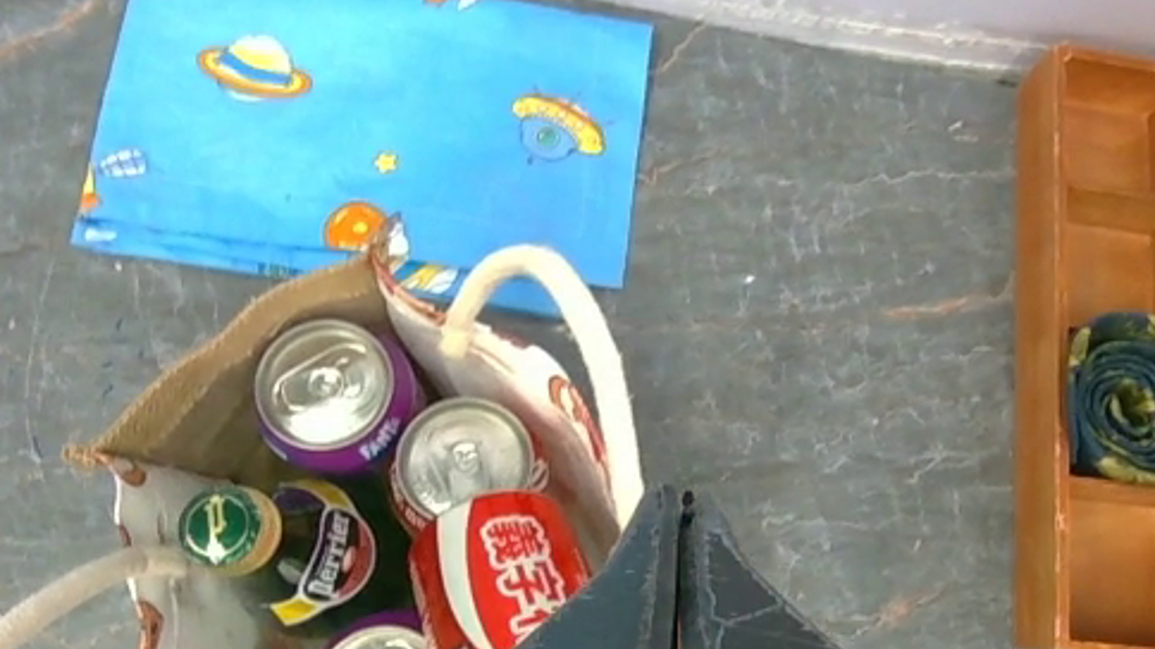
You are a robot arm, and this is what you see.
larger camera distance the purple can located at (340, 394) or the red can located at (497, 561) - the purple can
